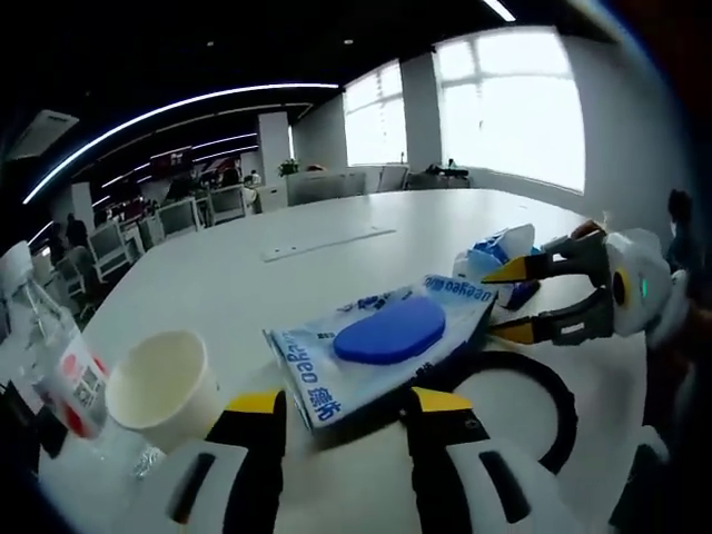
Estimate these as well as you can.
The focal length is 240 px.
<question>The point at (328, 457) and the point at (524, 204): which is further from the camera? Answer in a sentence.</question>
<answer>The point at (524, 204) is the more distant one.</answer>
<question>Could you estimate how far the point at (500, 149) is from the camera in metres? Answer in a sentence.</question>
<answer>I'd say 1.809 m.</answer>
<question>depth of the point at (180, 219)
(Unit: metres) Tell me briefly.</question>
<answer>About 2.142 m from the camera.</answer>
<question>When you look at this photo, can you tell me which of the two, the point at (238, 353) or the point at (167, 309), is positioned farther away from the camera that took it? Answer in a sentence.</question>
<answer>The point at (167, 309) sits farther back.</answer>
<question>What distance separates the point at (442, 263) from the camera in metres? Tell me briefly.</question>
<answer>About 0.368 m from the camera.</answer>
